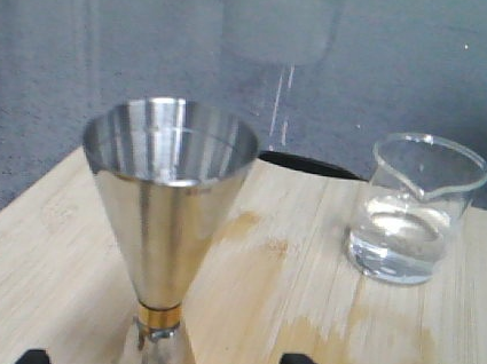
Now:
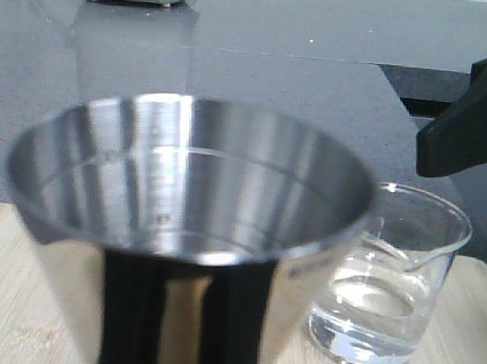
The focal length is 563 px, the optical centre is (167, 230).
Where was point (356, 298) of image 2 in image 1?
[394, 229]
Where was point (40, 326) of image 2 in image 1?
hidden
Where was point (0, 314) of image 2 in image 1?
hidden
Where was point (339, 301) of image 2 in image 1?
[377, 229]
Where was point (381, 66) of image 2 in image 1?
out of view
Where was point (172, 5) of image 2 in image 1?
out of view
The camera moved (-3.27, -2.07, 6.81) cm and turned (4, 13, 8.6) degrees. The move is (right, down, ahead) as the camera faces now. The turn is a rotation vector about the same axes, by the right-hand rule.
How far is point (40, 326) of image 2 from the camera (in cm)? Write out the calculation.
Match in image 1: hidden, so can't triangulate
Depth by eye ≈ 23.5 cm
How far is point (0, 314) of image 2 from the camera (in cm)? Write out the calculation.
Match in image 1: hidden, so can't triangulate
Depth by eye ≈ 24.0 cm
